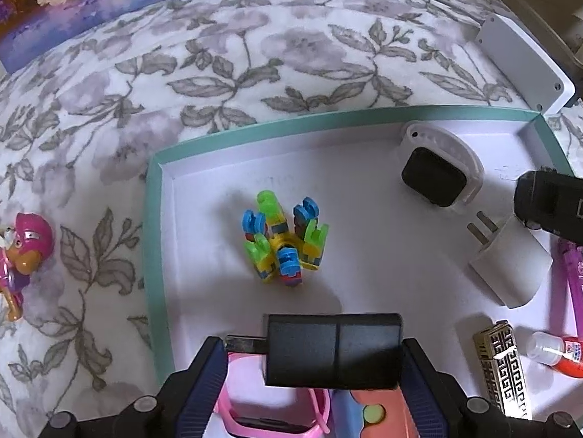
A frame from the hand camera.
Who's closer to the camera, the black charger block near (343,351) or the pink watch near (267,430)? the black charger block
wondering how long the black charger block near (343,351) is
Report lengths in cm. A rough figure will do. 5 cm
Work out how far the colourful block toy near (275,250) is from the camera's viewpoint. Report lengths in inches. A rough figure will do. 6 in
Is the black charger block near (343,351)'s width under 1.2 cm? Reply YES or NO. NO
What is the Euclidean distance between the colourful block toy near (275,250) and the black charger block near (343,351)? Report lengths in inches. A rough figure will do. 2 in
